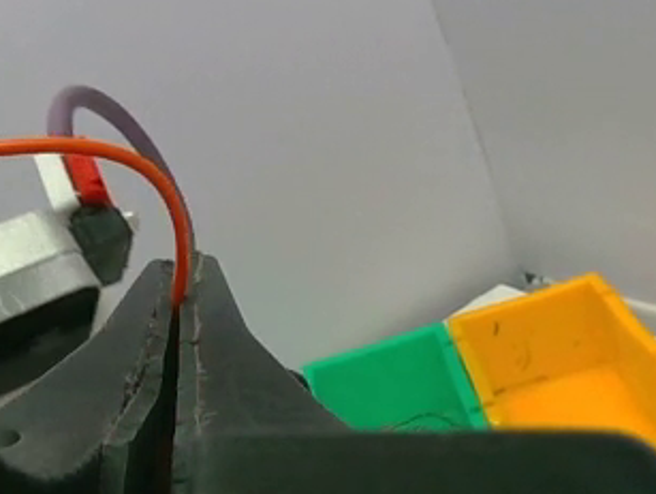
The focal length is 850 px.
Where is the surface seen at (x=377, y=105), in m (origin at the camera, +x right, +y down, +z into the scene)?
(0.045, -0.133, 0.798)

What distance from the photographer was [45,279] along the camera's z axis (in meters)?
0.177

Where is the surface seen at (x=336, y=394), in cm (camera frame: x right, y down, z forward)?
(0.5, 11.5, 68.7)

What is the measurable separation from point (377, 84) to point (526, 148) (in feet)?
0.493

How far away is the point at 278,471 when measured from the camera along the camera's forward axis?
1.33 inches

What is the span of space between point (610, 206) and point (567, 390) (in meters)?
0.173

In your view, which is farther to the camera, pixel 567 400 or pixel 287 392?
pixel 567 400

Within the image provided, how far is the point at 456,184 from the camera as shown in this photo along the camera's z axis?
2.815ft

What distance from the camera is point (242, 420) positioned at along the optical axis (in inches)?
3.15

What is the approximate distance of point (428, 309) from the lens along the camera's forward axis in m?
0.868

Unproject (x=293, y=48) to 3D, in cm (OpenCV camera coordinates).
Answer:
(-3.1, -17.8, 74.7)

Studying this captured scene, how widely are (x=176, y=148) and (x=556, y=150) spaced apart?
0.337 metres

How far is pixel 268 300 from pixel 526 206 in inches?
10.77

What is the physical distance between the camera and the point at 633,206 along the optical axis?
737mm

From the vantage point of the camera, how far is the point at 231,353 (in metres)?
0.099

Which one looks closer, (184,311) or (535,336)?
(184,311)

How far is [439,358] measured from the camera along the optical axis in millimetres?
678

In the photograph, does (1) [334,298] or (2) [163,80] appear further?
(1) [334,298]

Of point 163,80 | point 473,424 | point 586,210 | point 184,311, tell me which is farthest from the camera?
point 586,210

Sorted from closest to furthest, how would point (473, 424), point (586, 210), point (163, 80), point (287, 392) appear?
point (287, 392), point (473, 424), point (163, 80), point (586, 210)

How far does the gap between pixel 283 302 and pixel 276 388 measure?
70.0cm

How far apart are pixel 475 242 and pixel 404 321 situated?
0.359ft

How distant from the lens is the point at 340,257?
809 millimetres
